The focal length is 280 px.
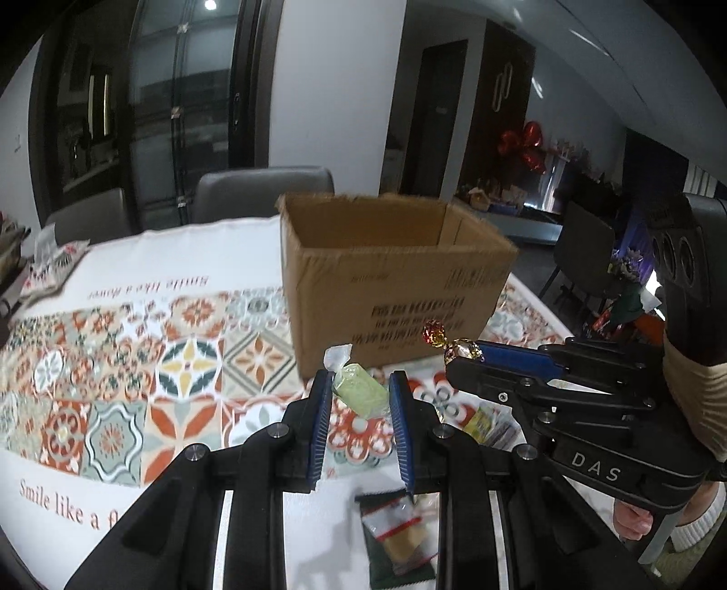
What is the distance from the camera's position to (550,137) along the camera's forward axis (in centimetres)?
213.2

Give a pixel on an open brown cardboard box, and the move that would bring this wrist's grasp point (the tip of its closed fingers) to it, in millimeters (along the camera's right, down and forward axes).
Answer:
(391,282), offset (26, -57, 103)

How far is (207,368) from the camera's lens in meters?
0.285

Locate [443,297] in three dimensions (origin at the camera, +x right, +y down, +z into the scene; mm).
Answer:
(81, -12, 265)

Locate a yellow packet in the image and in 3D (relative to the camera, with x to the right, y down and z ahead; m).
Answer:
(482, 420), at (0.126, 0.115, 0.252)

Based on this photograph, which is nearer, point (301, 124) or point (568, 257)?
point (301, 124)

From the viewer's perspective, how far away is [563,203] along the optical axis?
2.760 m

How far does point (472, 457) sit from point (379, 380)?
24.2 cm

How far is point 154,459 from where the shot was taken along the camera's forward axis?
18.6 cm

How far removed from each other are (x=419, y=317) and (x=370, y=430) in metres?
0.122

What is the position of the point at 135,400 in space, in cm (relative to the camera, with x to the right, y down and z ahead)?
(-25.5, 10.4, 22.7)

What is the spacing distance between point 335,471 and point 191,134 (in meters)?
1.564

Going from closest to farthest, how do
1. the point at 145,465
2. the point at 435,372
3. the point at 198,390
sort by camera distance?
the point at 145,465, the point at 198,390, the point at 435,372

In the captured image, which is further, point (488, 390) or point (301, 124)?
point (301, 124)

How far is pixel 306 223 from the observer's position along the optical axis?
12.77 inches

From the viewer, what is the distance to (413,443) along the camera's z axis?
0.078 m

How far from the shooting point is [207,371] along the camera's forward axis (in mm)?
281

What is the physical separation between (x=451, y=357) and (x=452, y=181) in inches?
109.72

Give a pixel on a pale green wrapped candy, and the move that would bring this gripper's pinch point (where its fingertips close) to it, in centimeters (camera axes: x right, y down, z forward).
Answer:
[361,394], offset (0.1, 0.9, 0.7)

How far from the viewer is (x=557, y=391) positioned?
97 mm

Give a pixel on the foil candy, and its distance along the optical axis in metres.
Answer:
[459, 347], 0.153 metres
